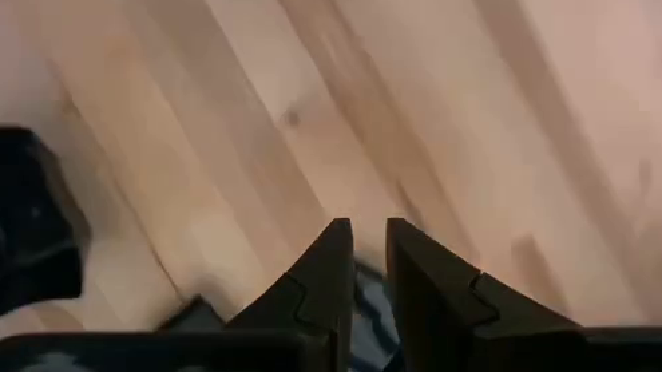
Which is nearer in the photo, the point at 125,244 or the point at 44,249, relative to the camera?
the point at 44,249

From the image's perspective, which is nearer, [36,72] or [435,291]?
[435,291]

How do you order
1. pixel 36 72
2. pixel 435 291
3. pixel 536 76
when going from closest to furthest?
pixel 435 291 < pixel 536 76 < pixel 36 72

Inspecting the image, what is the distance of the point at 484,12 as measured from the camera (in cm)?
20.1

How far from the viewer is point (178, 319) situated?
24.1cm

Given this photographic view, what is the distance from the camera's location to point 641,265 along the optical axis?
0.219 metres

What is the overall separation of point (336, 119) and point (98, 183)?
0.134 m

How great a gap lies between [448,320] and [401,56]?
0.544ft

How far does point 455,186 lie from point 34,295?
0.728ft

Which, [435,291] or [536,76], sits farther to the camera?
[536,76]

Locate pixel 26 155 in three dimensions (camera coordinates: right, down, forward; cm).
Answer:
(-14.9, -1.5, 21.2)

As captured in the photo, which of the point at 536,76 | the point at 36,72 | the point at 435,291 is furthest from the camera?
the point at 36,72

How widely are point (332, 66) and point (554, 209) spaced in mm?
133

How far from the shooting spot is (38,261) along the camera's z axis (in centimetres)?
21.7

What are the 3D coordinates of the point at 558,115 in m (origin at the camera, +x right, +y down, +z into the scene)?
(0.111, -0.034, 0.207)

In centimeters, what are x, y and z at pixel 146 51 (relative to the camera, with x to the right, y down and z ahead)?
(-9.4, -6.9, 22.0)

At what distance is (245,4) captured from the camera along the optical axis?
214 millimetres

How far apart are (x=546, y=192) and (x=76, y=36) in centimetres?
25.3

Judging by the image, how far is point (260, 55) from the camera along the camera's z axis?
21.7cm

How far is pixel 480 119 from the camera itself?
21.1 cm

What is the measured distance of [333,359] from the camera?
0.061 meters

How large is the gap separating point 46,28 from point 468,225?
0.795 ft

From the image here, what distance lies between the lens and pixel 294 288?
2.75 inches
